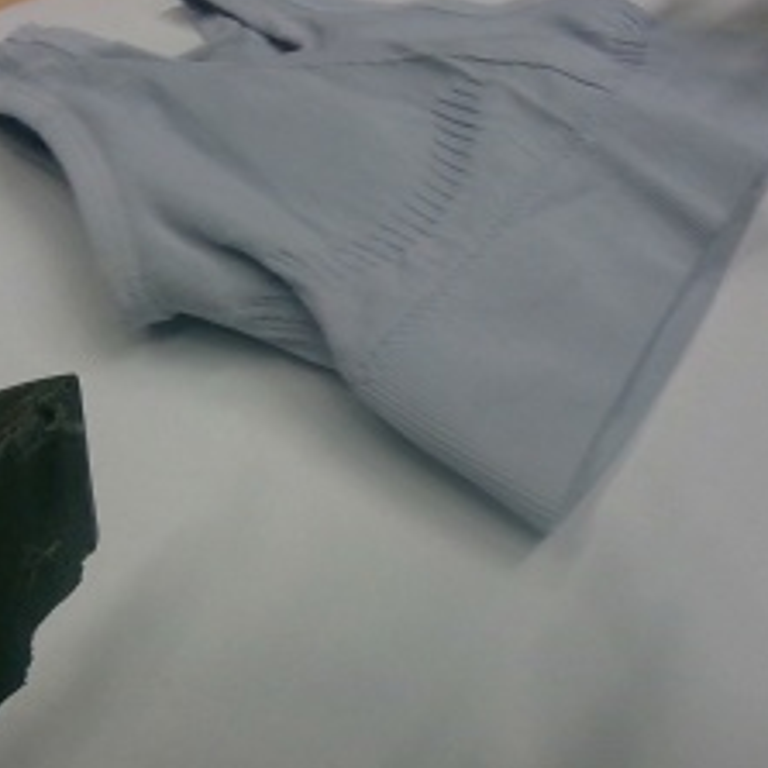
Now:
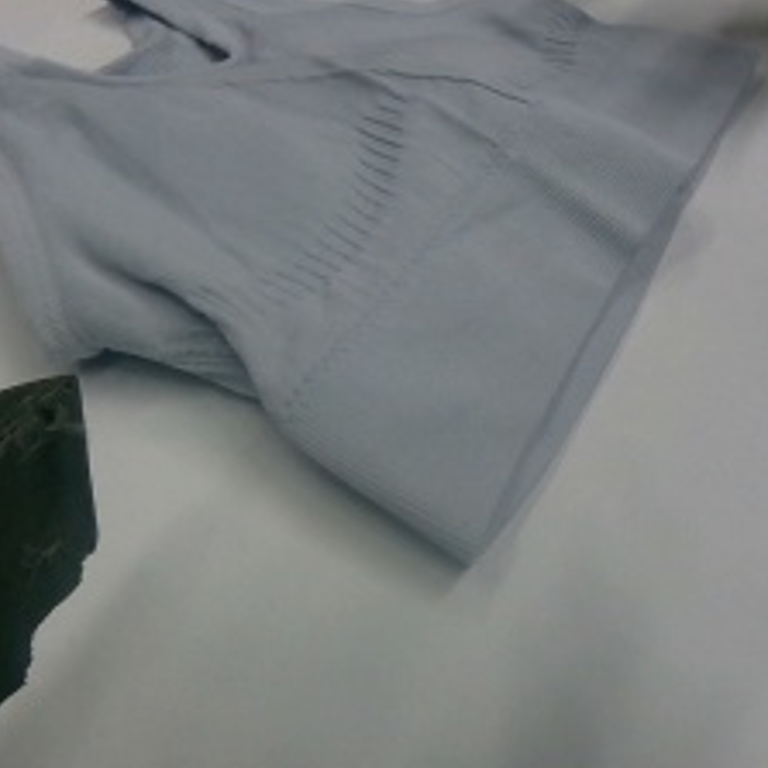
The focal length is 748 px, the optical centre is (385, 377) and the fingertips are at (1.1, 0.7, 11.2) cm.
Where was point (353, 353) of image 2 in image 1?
[429, 320]
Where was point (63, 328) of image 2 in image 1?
[139, 290]
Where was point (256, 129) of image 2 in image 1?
[332, 107]
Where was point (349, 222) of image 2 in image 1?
[424, 197]
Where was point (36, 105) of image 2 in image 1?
[118, 82]
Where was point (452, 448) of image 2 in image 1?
[530, 418]
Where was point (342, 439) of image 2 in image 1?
[418, 402]
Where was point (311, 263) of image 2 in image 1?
[387, 235]
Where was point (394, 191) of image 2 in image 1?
[469, 170]
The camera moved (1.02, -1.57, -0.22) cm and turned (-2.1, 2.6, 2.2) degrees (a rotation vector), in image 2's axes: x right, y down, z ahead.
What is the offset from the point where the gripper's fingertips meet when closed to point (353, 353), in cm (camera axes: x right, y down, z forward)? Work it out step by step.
In image 1: (429, 320)
Lens distortion: small
Without the rotation = (429, 320) rotated by (2.1, -2.6, -2.2) degrees = (392, 291)
Shift in y = 291 − 353 = -62 px
Pixels from centre = 291 − 377 = -86 px
Depth = (focal length × move down − pixels from centre × move ahead) / shift = (748 × (-1.57) − (-86) × (-0.22)) / (-62) = (-1174.36 − 18.92) / (-62) = -1193.28 / (-62) = 19.2 cm
Right of the camera = (x − centre x) × depth / focal length = (353 − 385) × 19.2 / 748 = -0.8 cm
Down from the camera = (y − centre y) × depth / focal length = (353 − 377) × 19.2 / 748 = -0.6 cm
Offset = (right, down, depth) − fingertips = (-0.8, -0.6, 19.2) − (1.1, 0.7, 11.2) = (-1.9, -1.3, 8.0) cm
Between the fingers? no
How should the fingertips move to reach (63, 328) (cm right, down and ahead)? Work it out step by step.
In image 1: (139, 290)
Lens distortion: small
Without the rotation = (139, 290) rotated by (2.1, -2.6, -2.2) degrees = (96, 271)
Shift in y = 271 − 328 = -57 px
Pixels from centre = 271 − 377 = -106 px
Depth = (focal length × move down − pixels from centre × move ahead) / shift = (748 × (-1.57) − (-106) × (-0.22)) / (-57) = (-1174.36 − 23.32) / (-57) = -1197.68 / (-57) = 21.0 cm
Right of the camera = (x − centre x) × depth / focal length = (63 − 385) × 21.0 / 748 = -9.0 cm
Down from the camera = (y − centre y) × depth / focal length = (328 − 377) × 21.0 / 748 = -1.4 cm
Offset = (right, down, depth) − fingertips = (-9.0, -1.4, 21.0) − (1.1, 0.7, 11.2) = (-10.1, -2.1, 9.8) cm
Between the fingers? no
